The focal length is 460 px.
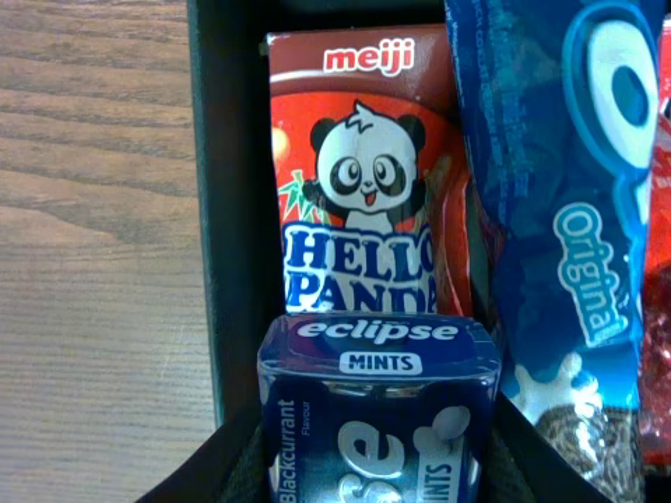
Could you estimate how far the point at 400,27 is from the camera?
0.112 metres

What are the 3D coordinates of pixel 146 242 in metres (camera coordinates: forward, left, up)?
(0.192, 0.077, 0.004)

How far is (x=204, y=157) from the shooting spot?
0.103m

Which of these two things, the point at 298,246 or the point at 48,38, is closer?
the point at 298,246

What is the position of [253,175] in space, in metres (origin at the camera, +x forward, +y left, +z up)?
(0.126, 0.022, 0.021)

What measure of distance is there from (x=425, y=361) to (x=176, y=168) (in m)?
0.148

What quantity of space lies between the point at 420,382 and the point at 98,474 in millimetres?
200

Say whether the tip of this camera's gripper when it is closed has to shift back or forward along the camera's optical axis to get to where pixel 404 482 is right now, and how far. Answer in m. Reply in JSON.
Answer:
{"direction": "back", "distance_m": 0.023}

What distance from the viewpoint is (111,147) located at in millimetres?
190

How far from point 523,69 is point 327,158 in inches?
2.06

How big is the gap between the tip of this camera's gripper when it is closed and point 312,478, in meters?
0.025

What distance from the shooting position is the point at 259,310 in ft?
0.422

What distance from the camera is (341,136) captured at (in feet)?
0.384

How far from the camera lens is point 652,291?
4.74 inches

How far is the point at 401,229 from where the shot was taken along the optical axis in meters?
0.115

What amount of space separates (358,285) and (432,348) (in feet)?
0.160

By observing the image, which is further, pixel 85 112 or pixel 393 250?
pixel 85 112

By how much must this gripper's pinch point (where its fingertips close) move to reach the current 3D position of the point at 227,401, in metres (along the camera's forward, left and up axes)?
(0.015, 0.032, -0.002)

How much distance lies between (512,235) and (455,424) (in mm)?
47

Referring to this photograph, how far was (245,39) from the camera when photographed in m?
0.122

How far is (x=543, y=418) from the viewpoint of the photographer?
0.101 meters

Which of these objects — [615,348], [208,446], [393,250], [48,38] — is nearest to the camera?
[208,446]

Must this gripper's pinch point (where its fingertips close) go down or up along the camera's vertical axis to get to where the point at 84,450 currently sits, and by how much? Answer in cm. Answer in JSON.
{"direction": "down", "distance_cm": 5.4}

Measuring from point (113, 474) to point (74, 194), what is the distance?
0.403 feet

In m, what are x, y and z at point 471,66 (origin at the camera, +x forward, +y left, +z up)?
(0.097, -0.030, 0.041)

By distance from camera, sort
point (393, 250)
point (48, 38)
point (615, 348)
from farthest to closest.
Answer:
point (48, 38) > point (393, 250) > point (615, 348)

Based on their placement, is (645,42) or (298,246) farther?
(298,246)
